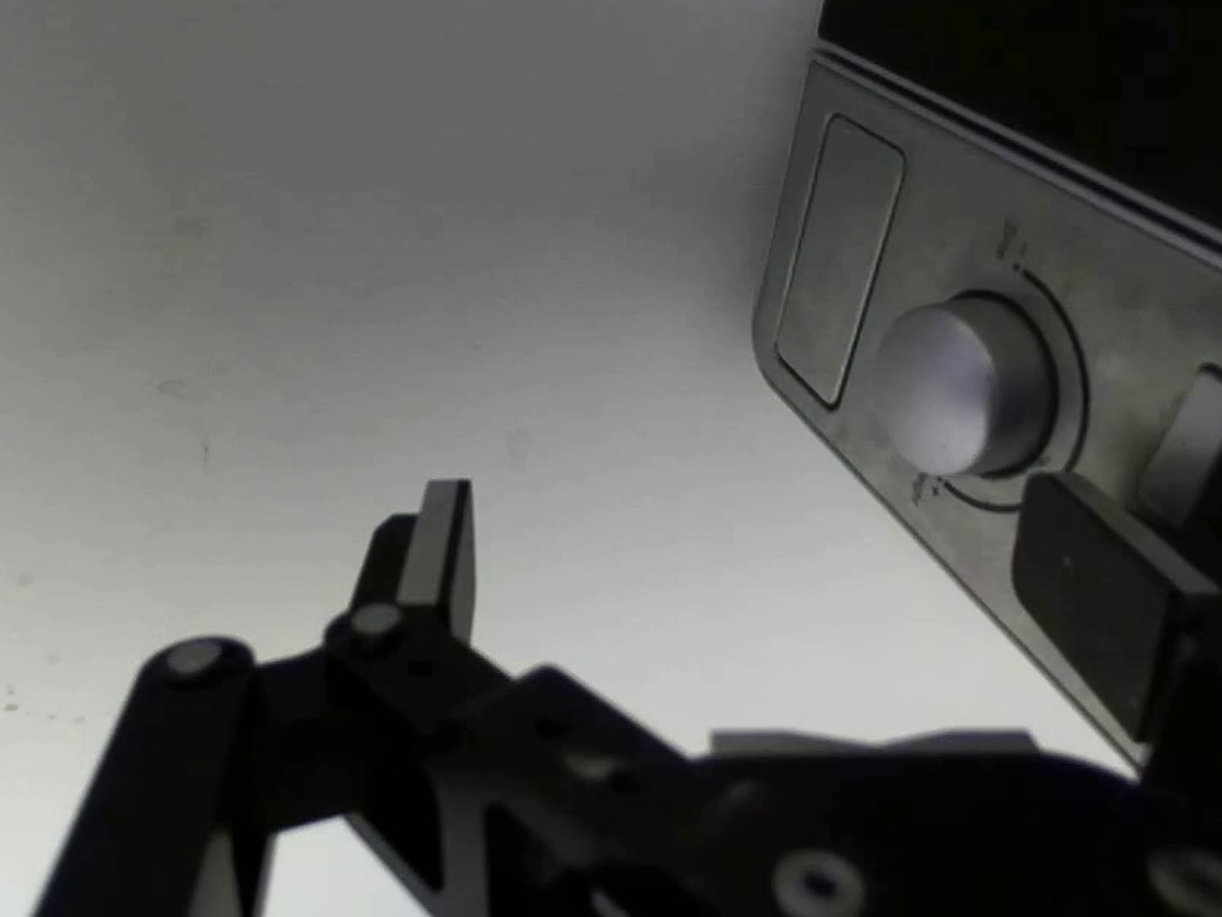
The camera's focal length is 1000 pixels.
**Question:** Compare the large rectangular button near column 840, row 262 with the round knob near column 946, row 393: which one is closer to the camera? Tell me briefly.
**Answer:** The closer one is the round knob.

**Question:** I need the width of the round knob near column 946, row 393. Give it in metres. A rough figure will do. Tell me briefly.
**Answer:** 0.03 m wide.

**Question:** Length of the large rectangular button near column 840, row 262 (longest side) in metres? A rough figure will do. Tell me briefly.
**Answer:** Roughly 0.06 m.

